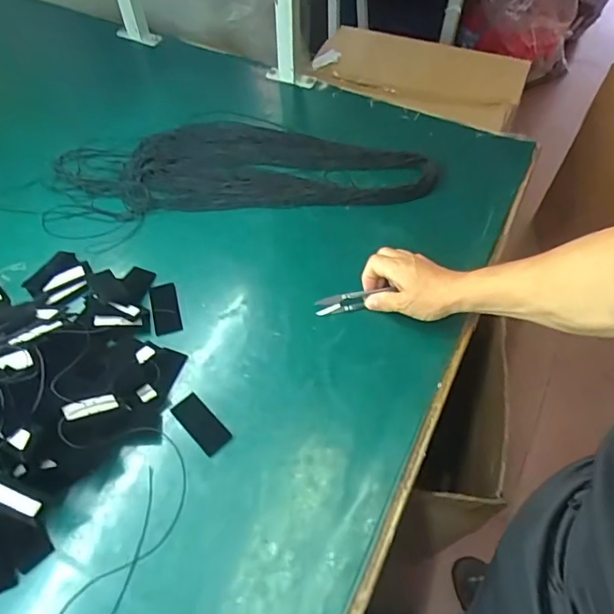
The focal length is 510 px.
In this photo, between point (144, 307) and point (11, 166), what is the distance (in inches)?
15.87

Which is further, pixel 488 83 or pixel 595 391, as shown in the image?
pixel 488 83

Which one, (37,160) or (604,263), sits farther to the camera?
(37,160)

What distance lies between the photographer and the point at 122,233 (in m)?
0.717

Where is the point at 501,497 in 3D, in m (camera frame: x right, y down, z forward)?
(0.280, 0.274, 0.729)

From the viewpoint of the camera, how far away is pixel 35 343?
53.0 centimetres

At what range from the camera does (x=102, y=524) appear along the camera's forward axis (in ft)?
1.700

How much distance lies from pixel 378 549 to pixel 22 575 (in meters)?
0.348

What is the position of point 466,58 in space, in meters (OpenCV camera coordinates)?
(0.442, -0.689, 1.407)

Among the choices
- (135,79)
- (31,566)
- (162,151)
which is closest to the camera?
(31,566)

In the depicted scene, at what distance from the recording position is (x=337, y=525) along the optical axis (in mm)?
513

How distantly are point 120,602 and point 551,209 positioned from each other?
4.845ft

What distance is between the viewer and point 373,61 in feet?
4.143

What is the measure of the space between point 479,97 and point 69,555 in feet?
4.934

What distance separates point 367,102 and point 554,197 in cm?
88.9

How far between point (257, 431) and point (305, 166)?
1.402 ft

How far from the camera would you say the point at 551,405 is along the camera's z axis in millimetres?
1364

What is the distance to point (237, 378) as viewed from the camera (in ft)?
1.964

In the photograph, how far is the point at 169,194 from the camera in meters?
0.748

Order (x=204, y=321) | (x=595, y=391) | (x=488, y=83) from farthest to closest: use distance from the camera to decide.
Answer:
(x=488, y=83) → (x=595, y=391) → (x=204, y=321)

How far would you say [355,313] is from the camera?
2.120 feet

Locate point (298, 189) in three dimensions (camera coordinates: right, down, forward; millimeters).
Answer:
(-12, -175, 758)

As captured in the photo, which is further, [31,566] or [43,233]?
[43,233]
